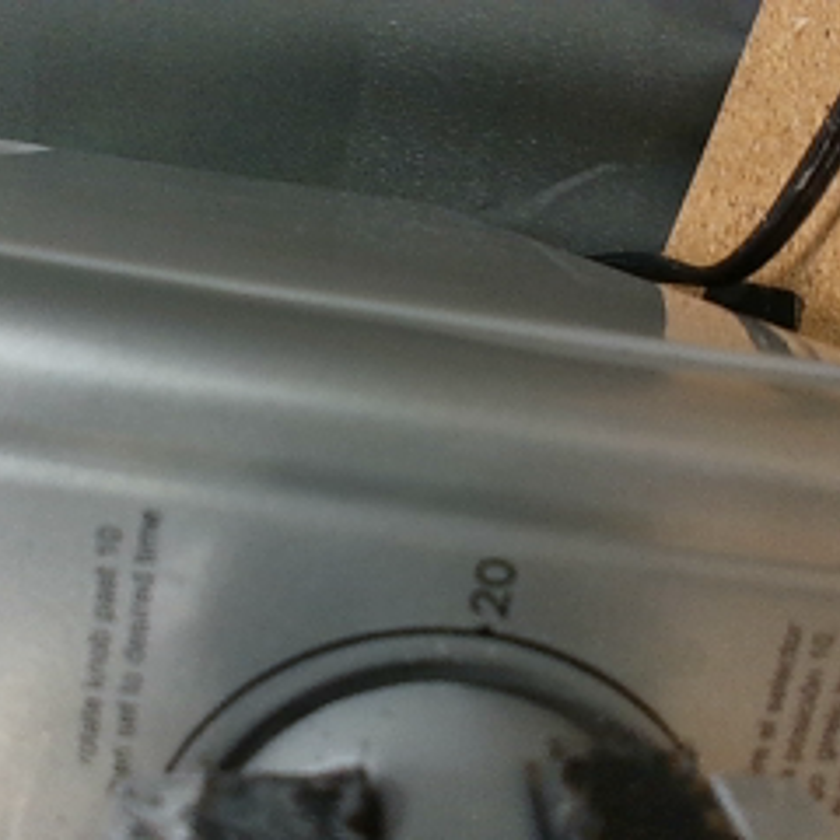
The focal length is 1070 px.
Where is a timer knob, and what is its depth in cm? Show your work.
Position in the image: (428, 719)
Edge pixels: (250, 761), (526, 761)
Apparent span = 526 − 250 = 276 px
True span ≈ 1.9 cm
Depth = focal length × true span ÷ apparent span = 1070 × 1.9 ÷ 276 = 7.4 cm
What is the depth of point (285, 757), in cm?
7.5
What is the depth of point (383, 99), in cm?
32.2
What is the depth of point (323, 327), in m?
0.075
